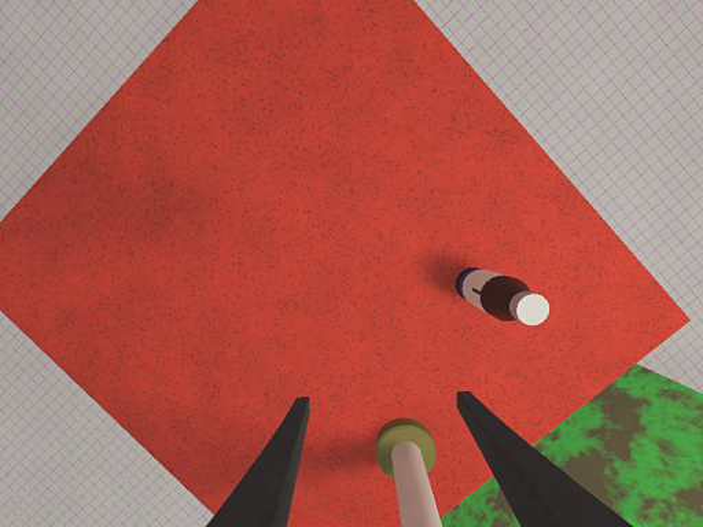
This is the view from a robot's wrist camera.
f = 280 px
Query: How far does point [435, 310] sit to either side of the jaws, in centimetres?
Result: right: 11.1 cm
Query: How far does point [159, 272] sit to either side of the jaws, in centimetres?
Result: left: 29.7 cm
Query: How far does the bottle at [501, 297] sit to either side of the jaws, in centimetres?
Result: right: 14.3 cm
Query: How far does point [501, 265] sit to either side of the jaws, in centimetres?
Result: right: 20.2 cm
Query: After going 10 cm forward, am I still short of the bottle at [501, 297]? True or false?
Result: true
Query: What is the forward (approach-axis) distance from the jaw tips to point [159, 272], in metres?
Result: 0.303 m
